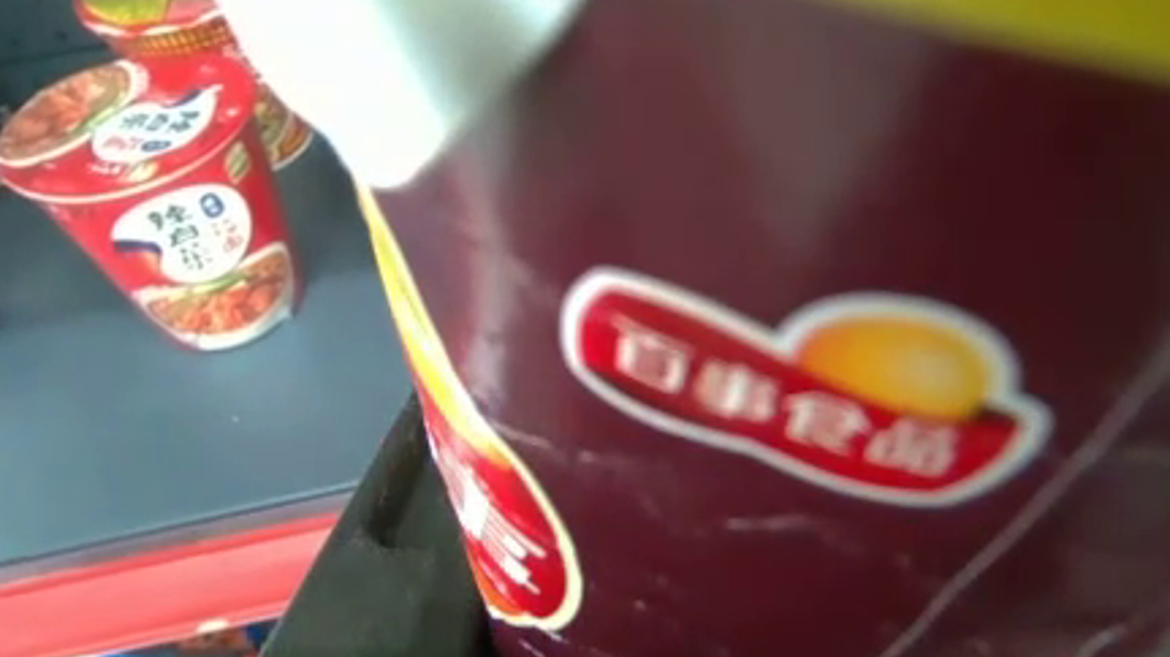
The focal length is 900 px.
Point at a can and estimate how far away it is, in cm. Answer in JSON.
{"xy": [131, 150], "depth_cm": 33.0}
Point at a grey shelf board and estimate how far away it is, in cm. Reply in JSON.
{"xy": [107, 438], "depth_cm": 37.1}
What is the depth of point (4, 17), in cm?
45.4
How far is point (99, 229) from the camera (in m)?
0.326
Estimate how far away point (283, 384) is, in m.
0.385
